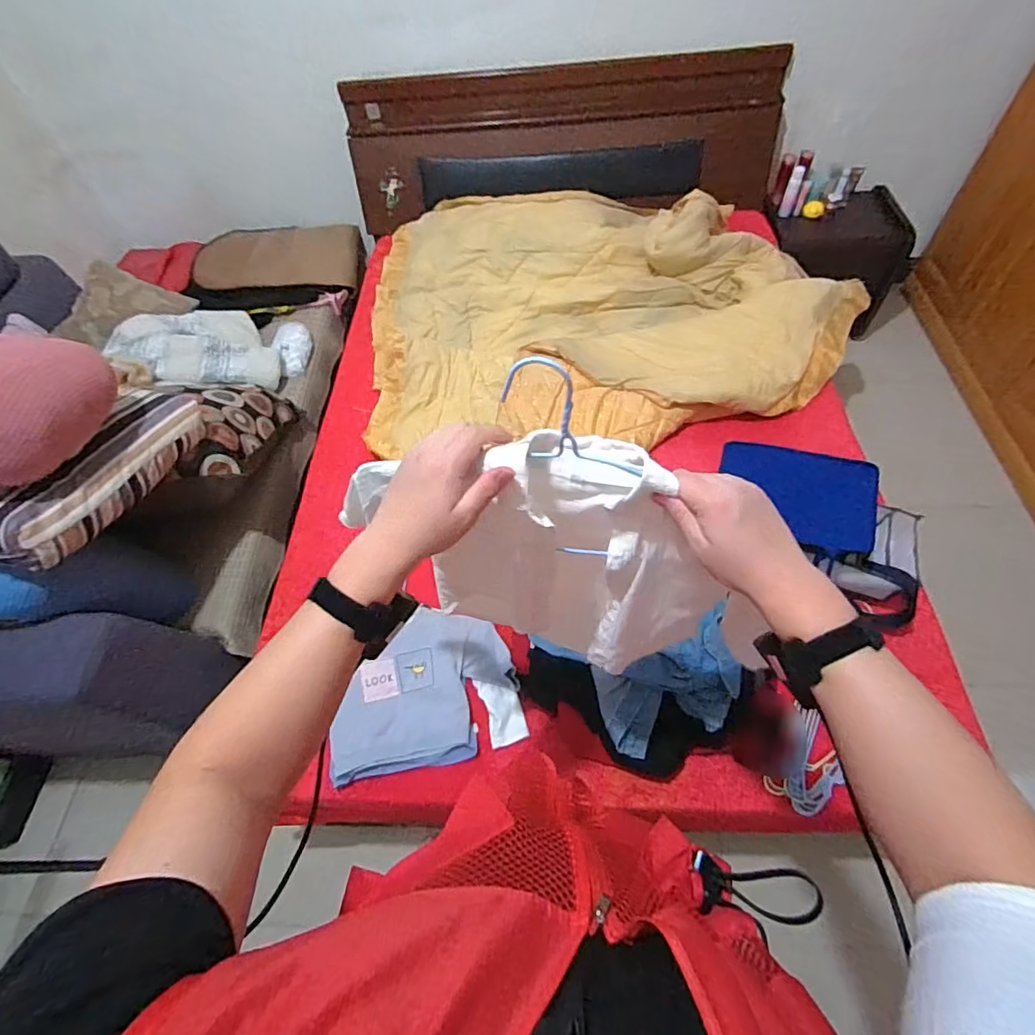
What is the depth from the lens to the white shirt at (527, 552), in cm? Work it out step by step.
Opposite edges: (353, 473), (768, 627)
True size across the view ≈ 51.2 cm
Apparent size = √((768 − 353)² + (627 − 473)²) = 443 px
Focal length ≈ 530 px
Distance from the camera = focal length × true size ÷ apparent size = 530 × 51.2 ÷ 443 = 61.3 cm
